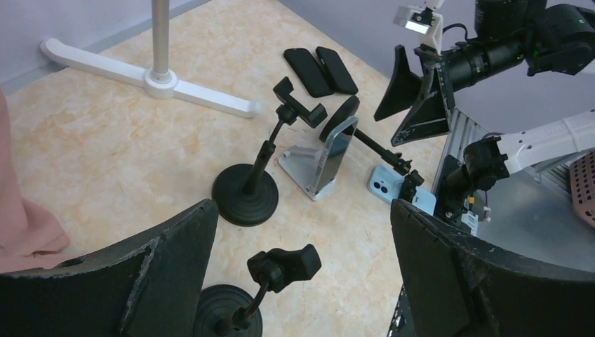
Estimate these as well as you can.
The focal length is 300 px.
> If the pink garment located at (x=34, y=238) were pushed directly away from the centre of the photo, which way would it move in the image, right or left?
left
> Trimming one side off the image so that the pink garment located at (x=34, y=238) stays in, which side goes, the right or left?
right
